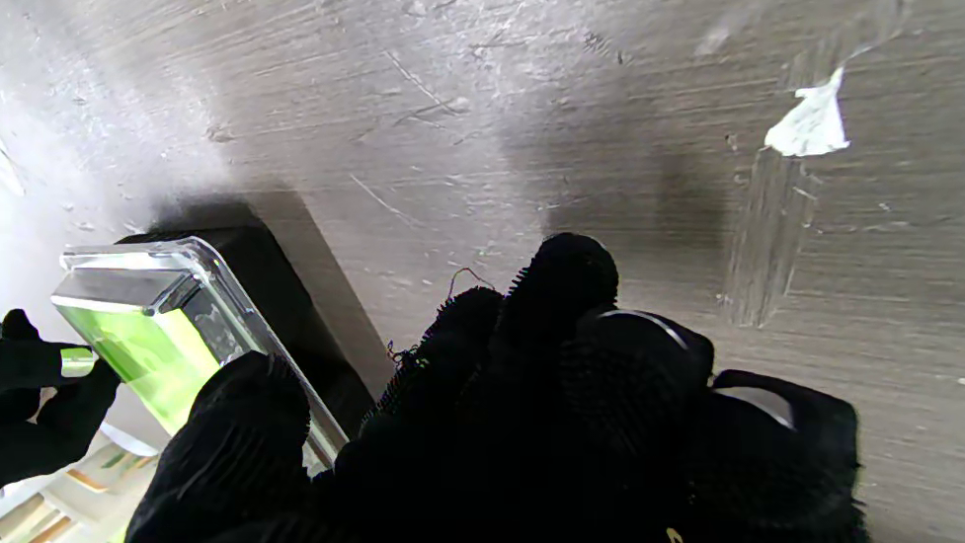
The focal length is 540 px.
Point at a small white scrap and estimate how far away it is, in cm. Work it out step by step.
Location: (808, 135)
Edge pixels: (803, 87), (807, 155)
Size in pixels = √((807 − 803)² + (155 − 87)²) = 68 px
Physical size ≈ 1.3 cm
Distance = focal length × physical size / size in pixels = 540 × 1.3 / 68 = 10.3 cm
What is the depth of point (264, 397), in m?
0.112
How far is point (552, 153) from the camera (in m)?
0.132
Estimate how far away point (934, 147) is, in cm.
9.1
